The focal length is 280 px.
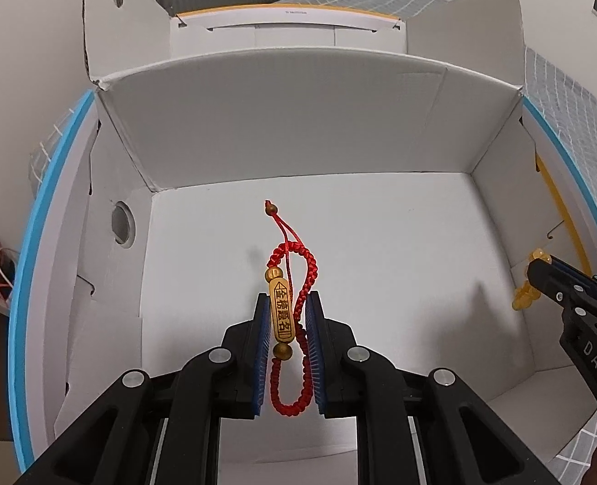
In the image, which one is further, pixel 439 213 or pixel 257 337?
pixel 439 213

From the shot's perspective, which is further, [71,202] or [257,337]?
[71,202]

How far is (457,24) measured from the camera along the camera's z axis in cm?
21.2

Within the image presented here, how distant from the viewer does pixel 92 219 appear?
130 millimetres

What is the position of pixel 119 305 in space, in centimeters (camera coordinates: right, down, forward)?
(-11.5, 4.2, 15.2)

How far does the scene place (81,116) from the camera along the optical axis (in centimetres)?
11.2

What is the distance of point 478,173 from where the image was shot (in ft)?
0.823

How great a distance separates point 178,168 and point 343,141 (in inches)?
5.25

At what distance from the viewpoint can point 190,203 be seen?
22.3 centimetres

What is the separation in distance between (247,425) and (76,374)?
11.2cm

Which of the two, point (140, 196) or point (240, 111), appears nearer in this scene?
point (240, 111)

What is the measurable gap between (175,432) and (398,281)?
190mm

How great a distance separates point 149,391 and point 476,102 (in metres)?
0.267

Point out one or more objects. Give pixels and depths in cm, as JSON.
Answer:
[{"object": "open white cardboard box", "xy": [288, 119], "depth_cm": 18.3}, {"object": "gold charm", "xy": [282, 317], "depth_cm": 10.9}]

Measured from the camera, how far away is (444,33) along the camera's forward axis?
241mm

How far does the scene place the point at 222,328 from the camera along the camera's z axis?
0.181 m

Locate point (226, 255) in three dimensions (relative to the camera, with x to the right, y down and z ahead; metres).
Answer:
(-0.054, 0.009, 0.205)

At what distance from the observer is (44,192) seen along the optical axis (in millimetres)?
87
